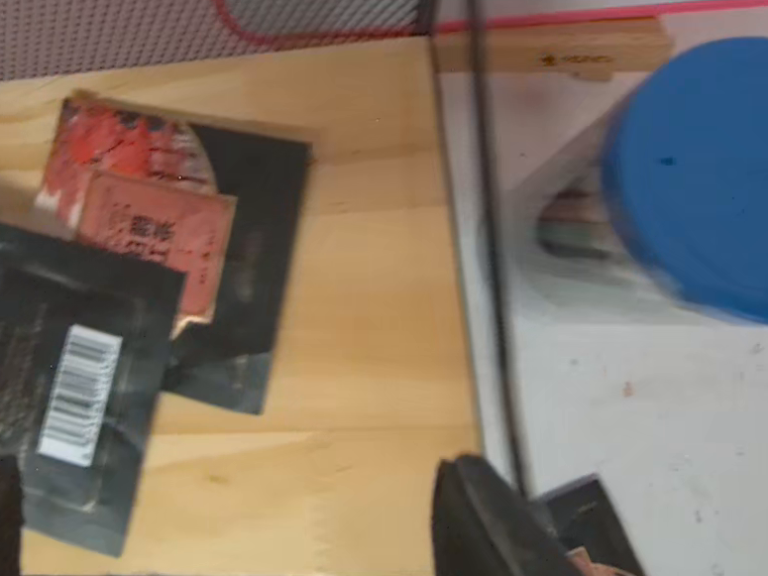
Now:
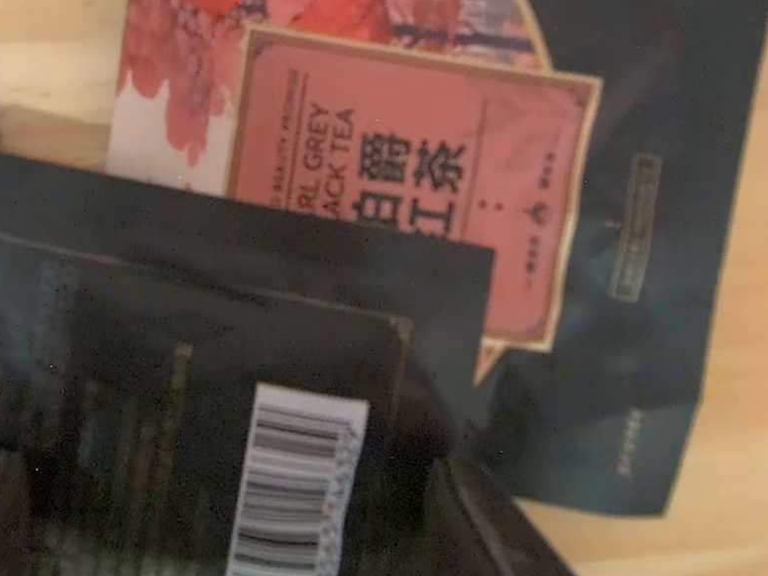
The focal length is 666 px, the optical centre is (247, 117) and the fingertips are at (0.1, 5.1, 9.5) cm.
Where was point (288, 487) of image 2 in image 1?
[81, 375]
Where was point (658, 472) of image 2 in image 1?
[255, 388]
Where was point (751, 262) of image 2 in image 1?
[310, 287]
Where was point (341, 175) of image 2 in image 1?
[121, 232]
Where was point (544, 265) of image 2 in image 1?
[208, 281]
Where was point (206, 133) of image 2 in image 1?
[70, 212]
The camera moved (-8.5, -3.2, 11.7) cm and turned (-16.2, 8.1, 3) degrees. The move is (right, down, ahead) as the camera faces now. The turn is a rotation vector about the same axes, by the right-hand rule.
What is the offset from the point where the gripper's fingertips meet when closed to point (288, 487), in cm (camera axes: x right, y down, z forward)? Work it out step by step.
Same point in image 1: (81, 375)
Lens distortion: small
Without the rotation = (81, 375) rotated by (16.2, -8.1, -3) degrees = (0, 192)
Parallax in y = 192 − 487 = -295 px
Pixels from centre = 192 − 117 = 75 px
Depth = (focal length × move down − pixels from centre × move ahead) ÷ parallax = (666 × (-3.2) − 75 × 11.7) ÷ (-295) = (-2131.2 − 877.5) ÷ (-295) = -3008.7 ÷ (-295) = 10.2 cm
Right of the camera ≈ 0.6 cm
Down from the camera ≈ 5.3 cm
Offset = (right, down, depth) − fingertips = (0.6, 5.3, 10.2) − (0.1, 5.1, 9.5) = (0.5, 0.2, 0.7) cm
Between the fingers? maybe
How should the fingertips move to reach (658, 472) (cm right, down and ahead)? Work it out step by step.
Same point in image 1: (255, 388)
Lens distortion: small
Without the rotation = (255, 388) rotated by (16.2, -8.1, -3) degrees = (171, 189)
Parallax in x = 171 − 658 = -487 px
Pixels from centre = 171 − 247 = -76 px
Depth = (focal length × move right − pixels from centre × move ahead) ÷ parallax = (666 × (-8.5) − (-76) × 11.7) ÷ (-487) = (-5661 − (-889.2)) ÷ (-487) = -4771.8 ÷ (-487) = 9.8 cm
Right of the camera ≈ 6.1 cm
Down from the camera ≈ 4.9 cm
Offset = (right, down, depth) − fingertips = (6.1, 4.9, 9.8) − (0.1, 5.1, 9.5) = (6.0, -0.2, 0.3) cm
Between the fingers? no
